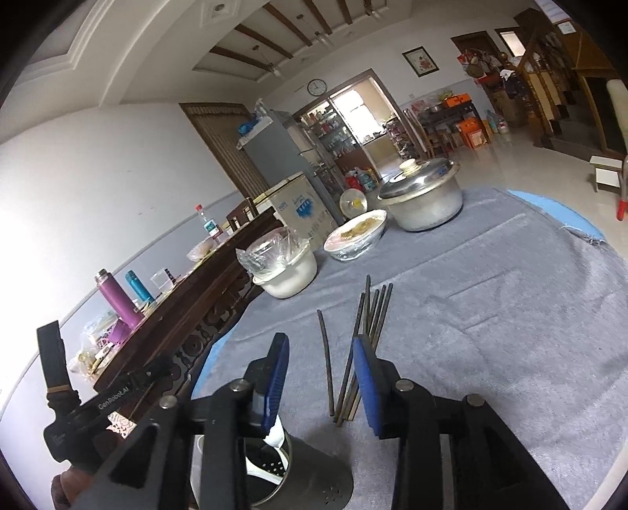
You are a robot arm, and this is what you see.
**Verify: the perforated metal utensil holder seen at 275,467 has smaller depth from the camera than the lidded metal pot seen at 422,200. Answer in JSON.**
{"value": true}

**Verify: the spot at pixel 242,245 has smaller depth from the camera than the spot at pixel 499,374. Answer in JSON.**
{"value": false}

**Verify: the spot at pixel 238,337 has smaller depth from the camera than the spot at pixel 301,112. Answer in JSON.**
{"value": true}

